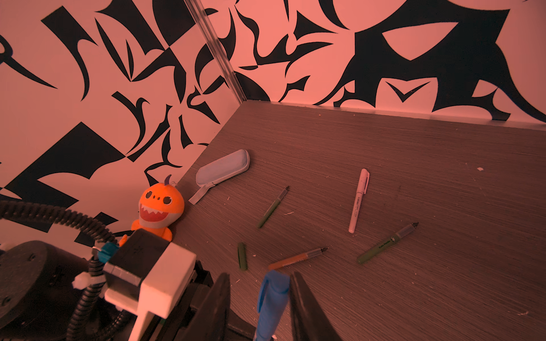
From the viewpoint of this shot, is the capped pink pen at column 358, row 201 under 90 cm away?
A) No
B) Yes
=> B
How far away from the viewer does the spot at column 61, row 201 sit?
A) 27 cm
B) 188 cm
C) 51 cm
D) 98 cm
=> C
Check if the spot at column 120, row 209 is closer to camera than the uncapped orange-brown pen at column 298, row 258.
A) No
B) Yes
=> A
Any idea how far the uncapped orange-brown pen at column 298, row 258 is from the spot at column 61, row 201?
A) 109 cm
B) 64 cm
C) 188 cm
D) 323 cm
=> B
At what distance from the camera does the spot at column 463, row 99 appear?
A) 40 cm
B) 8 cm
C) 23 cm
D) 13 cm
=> A
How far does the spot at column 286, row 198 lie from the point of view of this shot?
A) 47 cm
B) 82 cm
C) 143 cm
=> A
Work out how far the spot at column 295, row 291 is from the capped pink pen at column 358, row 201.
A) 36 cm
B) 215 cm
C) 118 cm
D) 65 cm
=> A
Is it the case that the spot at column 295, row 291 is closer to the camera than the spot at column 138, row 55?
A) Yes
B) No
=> A
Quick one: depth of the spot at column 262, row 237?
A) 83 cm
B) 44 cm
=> B
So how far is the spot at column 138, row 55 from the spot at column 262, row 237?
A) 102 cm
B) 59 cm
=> B
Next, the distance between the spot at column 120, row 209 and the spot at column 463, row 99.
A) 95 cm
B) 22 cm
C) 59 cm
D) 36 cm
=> A
